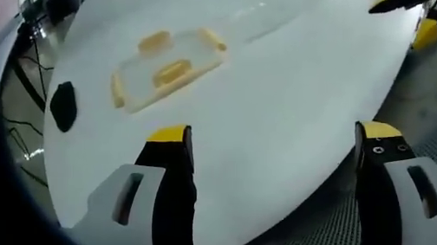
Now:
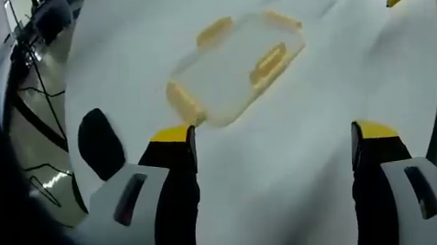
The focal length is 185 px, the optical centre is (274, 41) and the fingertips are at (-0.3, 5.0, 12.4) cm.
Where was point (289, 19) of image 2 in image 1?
[214, 39]
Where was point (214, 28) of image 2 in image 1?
[152, 39]
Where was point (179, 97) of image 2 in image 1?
[114, 85]
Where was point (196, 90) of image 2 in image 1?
[128, 84]
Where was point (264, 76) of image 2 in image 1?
[167, 83]
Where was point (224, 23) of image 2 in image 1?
[161, 37]
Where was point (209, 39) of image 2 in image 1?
[149, 47]
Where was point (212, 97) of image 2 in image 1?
[134, 90]
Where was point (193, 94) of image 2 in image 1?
[125, 86]
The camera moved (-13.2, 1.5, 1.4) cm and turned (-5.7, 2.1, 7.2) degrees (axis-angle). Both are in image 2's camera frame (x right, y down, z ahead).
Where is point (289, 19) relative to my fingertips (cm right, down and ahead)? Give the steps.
In image 1: (214, 39)
Lens distortion: small
Corrected for the turn = (214, 39) rotated by (5.7, -2.1, -7.2) degrees = (205, 29)
Shift in x = 205 - 289 = -84 px
Pixels from centre = 205 - 274 = -69 px
Depth = (focal length × move right - pixels from centre × move ahead) / shift = (185 × (-13.2) - (-69) × 1.4) / (-84) = (-2442 - (-96.6)) / (-84) = -2345.4 / (-84) = 27.9 cm
Right of the camera = (x - centre x) × depth / focal length = (289 - 274) × 27.9 / 185 = 2.3 cm
Down from the camera = (y - centre y) × depth / focal length = (19 - 41) × 27.9 / 185 = -3.3 cm
Offset = (right, down, depth) - fingertips = (2.3, -3.3, 27.9) - (-0.3, 5.0, 12.4) = (2.6, -8.3, 15.5) cm
Between the fingers? no
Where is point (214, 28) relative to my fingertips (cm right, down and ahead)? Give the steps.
In image 1: (152, 39)
Lens distortion: too large to triangulate
Depth by eye ≈ 23.7 cm
Right of the camera ≈ -8.0 cm
Down from the camera ≈ -1.7 cm
Offset = (right, down, depth) - fingertips = (-8.0, -1.7, 23.7) - (-0.3, 5.0, 12.4) = (-7.7, -6.7, 11.3) cm
Between the fingers? no
